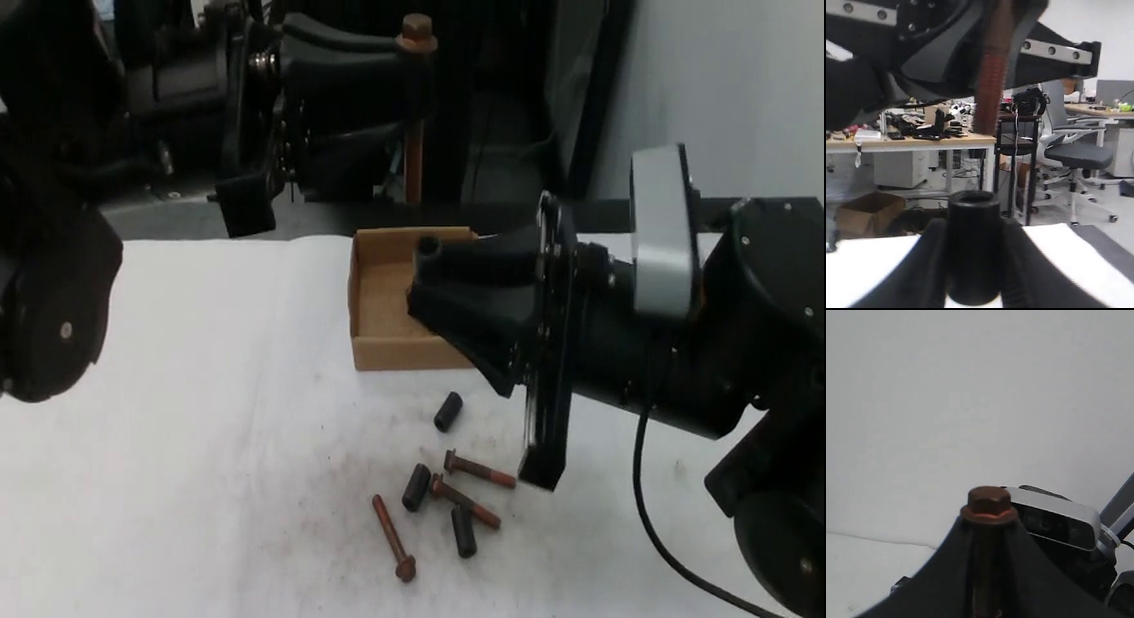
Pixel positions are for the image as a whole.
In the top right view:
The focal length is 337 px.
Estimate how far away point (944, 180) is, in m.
3.505
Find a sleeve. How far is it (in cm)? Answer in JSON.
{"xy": [973, 240], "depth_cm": 10.4}
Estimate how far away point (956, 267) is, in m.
0.106
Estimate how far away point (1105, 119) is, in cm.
343.4
